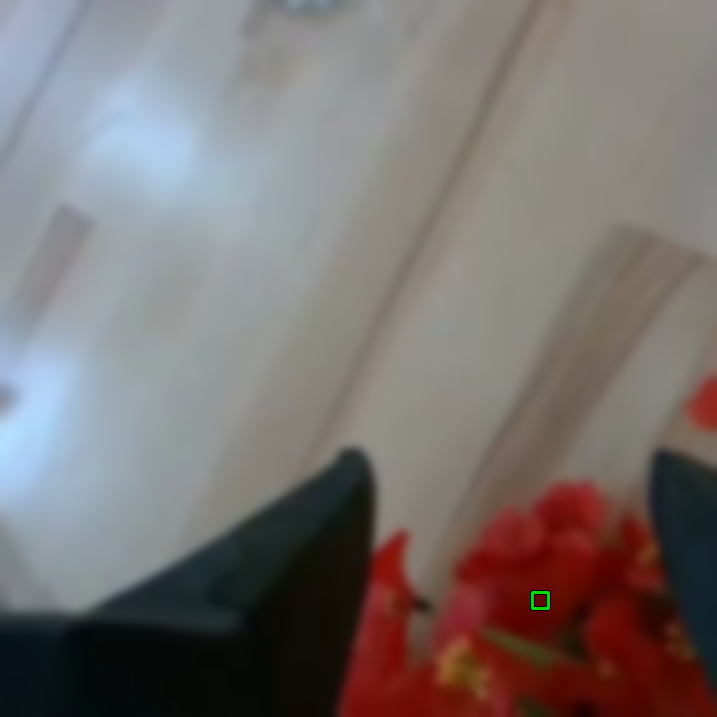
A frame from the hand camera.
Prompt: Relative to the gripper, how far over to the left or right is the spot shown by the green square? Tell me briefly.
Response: Looks like 1.1 cm right.

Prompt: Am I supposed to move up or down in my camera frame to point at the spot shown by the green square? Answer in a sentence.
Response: Shift down, then it points at the spot shown by the green square.

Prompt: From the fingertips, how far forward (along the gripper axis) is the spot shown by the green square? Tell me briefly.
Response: Approx. 3.5 cm.

